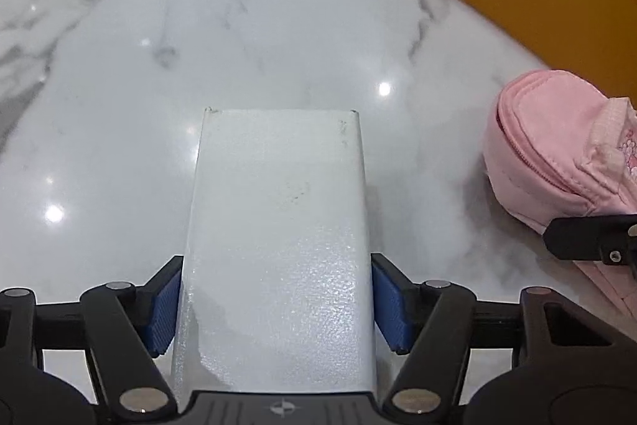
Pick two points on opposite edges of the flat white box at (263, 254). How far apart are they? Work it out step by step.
True size ≈ 5.5 cm
Edge pixels: (184, 258), (369, 250)
Apparent size = √((369 - 184)² + (258 - 250)²) = 185 px
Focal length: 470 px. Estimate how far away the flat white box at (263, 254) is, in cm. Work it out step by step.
Depth = focal length × true size / apparent size = 470 × 5.5 / 185 = 14.0 cm
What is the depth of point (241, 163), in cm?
15.3
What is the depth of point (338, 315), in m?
0.124
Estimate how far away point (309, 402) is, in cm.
6.1
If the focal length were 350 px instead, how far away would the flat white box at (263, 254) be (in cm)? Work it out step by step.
Depth = focal length × true size / apparent size = 350 × 5.5 / 185 = 10.4 cm
